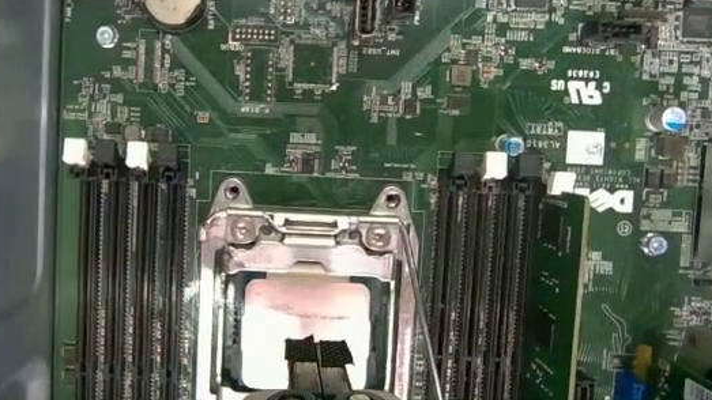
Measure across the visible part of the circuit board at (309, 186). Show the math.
Real span ≈ 22.7 cm
Edge pixels: (60, 186), (699, 186)
Span in the image = 699 - 60 = 639 px
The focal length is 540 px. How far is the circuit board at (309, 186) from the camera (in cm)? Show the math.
Depth = focal length * real span / span in the image = 540 * 22.7 / 639 = 19.2 cm
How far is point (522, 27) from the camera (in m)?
0.188
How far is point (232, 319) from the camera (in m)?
0.190
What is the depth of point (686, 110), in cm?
18.8
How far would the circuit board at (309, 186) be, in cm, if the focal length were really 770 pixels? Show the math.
Depth = focal length * real span / span in the image = 770 * 22.7 / 639 = 27.4 cm
